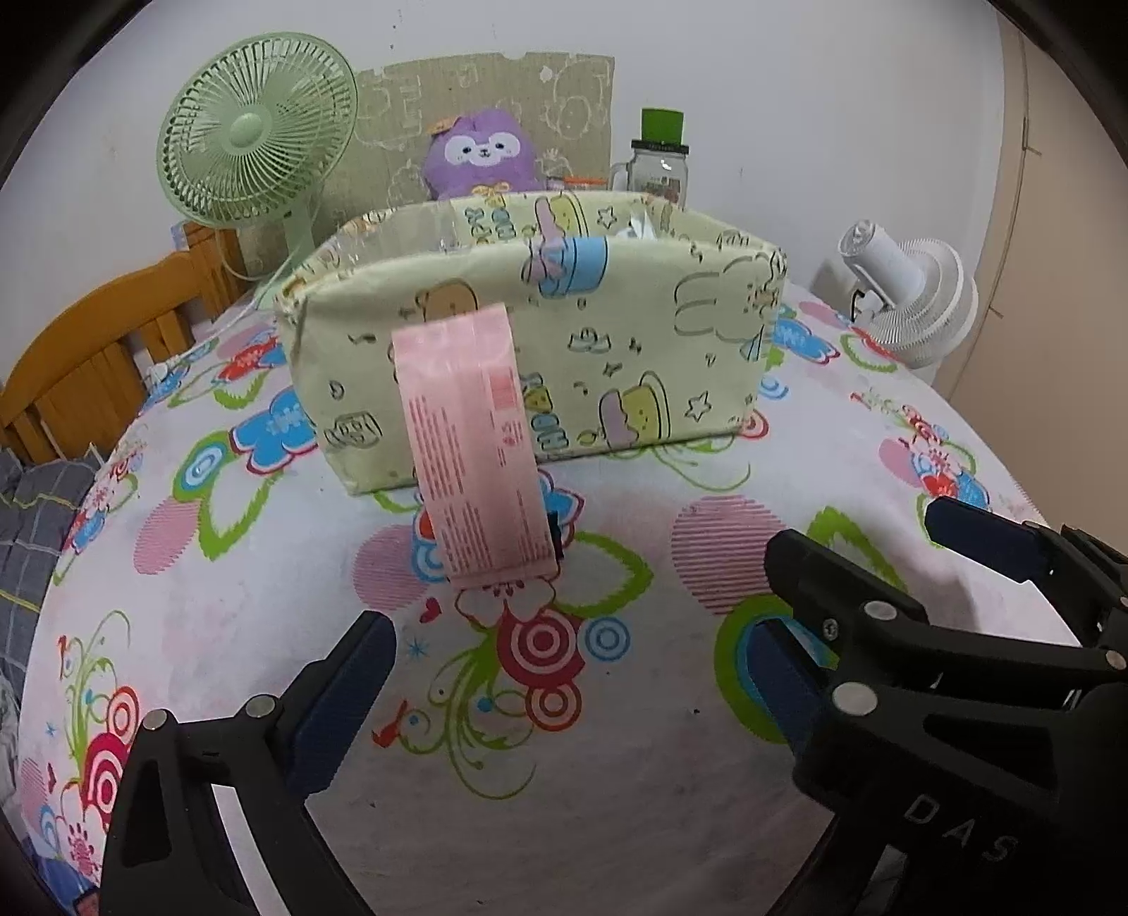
Trimming the picture from its right side, which would disappear sooner: the white fan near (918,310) or the purple plush toy?
[A] the white fan [B] the purple plush toy
-> A
Would a stick that only spans the distance from the camera to the pink packet near (456,367) be long enough to touch the white fan from the camera?
[A] no [B] yes
-> A
When handing tools across in bottom-to-top image order, which of the pink packet near (456,367) or the purple plush toy passes over first?
[A] the pink packet [B] the purple plush toy
-> A
Does reaching the pink packet near (456,367) with the camera take a longer move than reaching the white fan?
[A] no [B] yes
-> A
To put the white fan dead centre, is aiming the camera a bit more to the left the correct fix?
[A] yes [B] no
-> B
